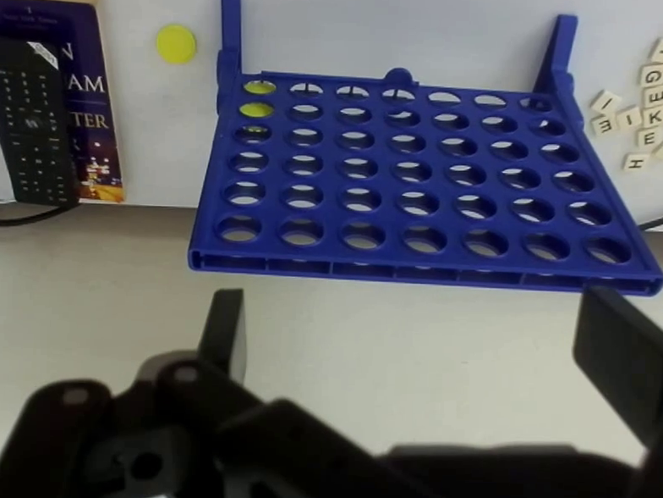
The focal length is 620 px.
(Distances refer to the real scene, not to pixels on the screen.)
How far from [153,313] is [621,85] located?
0.461m

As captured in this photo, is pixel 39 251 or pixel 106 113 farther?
pixel 39 251

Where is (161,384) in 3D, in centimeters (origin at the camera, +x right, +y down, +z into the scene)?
(-3.1, 2.5, 11.2)

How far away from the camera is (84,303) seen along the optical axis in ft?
1.911

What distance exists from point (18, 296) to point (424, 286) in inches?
15.79

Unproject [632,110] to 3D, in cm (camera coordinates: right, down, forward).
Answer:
(25.8, -11.9, 54.8)

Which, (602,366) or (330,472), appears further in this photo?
(602,366)

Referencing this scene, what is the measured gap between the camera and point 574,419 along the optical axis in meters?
0.565

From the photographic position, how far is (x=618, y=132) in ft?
1.851

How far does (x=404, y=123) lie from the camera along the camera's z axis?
1.477 feet

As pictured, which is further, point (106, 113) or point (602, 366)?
point (106, 113)

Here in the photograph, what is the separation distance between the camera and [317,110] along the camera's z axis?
0.452 m

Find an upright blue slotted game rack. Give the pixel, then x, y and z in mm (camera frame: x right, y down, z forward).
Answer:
(386, 173), at (35, -49, 400)

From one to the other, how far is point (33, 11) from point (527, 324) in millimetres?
523

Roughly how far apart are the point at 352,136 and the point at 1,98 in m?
0.276

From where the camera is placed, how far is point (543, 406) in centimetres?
56.8

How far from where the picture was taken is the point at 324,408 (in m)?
0.535

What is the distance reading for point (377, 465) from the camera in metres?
0.086
